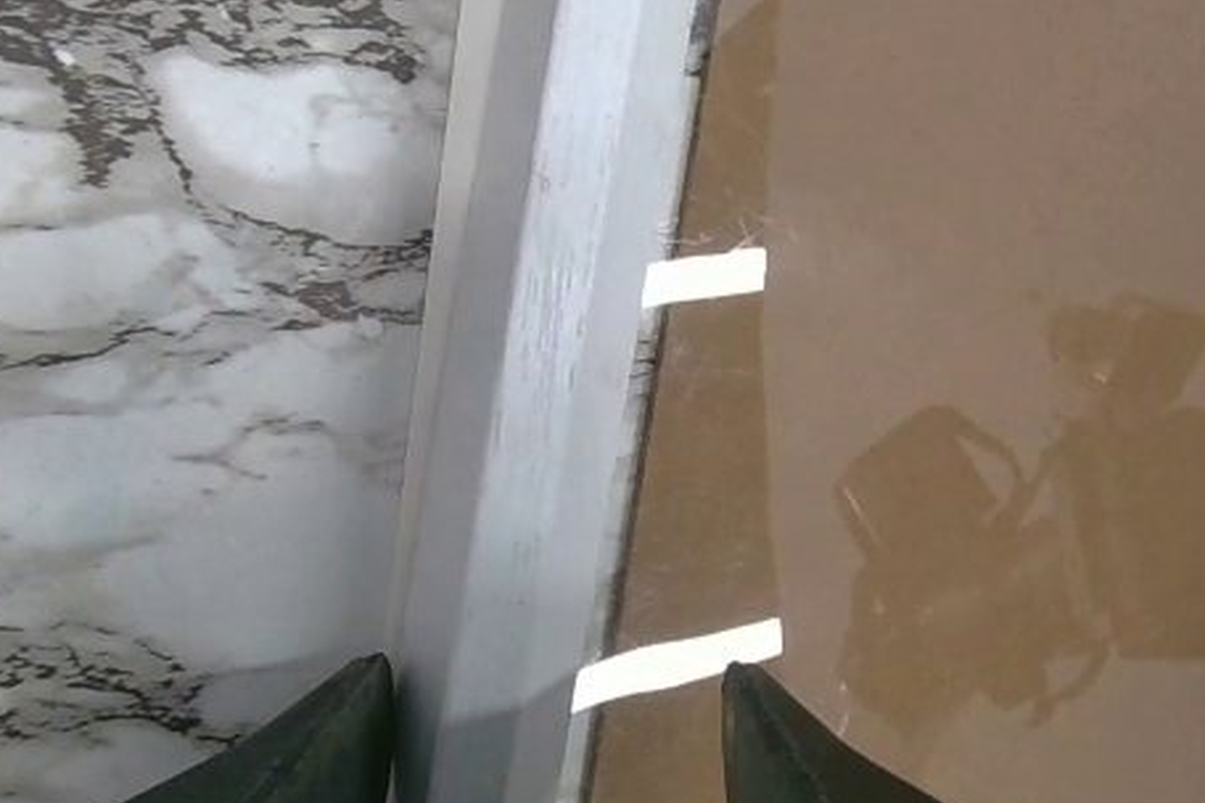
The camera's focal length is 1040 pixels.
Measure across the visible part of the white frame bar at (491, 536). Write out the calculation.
Physical span ≈ 3.3 cm
Opposite edges: (401, 526), (601, 550)
Span in pixels = √((601 - 401)² + (550 - 526)²) = 201 px
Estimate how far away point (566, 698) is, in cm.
17.0
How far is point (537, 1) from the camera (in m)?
0.14
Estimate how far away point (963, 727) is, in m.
0.22
